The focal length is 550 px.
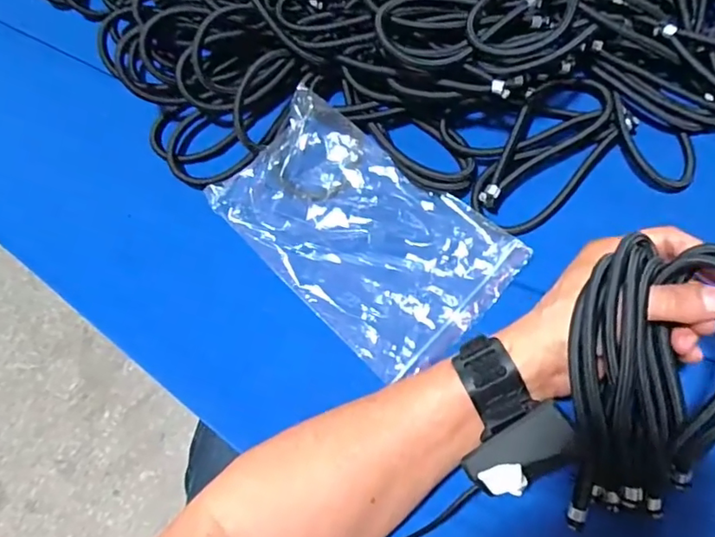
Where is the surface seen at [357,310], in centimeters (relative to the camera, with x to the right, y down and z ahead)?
(0.0, 3.2, 42.9)

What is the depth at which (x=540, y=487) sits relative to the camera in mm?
383

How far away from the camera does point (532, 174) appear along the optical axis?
18.41 inches

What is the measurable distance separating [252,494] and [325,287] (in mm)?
157

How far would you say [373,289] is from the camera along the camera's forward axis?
43.7cm

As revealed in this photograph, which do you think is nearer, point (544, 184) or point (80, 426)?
point (544, 184)

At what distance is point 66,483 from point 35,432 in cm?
12.3

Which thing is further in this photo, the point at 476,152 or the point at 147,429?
the point at 147,429

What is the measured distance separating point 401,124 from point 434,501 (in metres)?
0.312

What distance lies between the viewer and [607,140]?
0.473 metres

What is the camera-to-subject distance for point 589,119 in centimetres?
47.5

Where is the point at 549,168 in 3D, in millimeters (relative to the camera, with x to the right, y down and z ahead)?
(167, -87, 468)

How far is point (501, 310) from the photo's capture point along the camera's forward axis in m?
0.432

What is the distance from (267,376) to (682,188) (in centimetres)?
41.5

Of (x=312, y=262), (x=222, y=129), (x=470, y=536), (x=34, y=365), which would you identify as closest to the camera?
(x=470, y=536)

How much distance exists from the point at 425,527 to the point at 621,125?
36.2 cm

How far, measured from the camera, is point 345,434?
347 mm

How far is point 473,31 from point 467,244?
0.576 ft

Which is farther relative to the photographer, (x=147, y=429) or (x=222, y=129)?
(x=147, y=429)

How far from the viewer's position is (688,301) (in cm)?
32.2

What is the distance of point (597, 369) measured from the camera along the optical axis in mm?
332

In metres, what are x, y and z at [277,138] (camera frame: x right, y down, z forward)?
(-0.070, -0.114, 0.470)

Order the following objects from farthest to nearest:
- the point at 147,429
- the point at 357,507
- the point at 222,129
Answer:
the point at 147,429 > the point at 222,129 > the point at 357,507
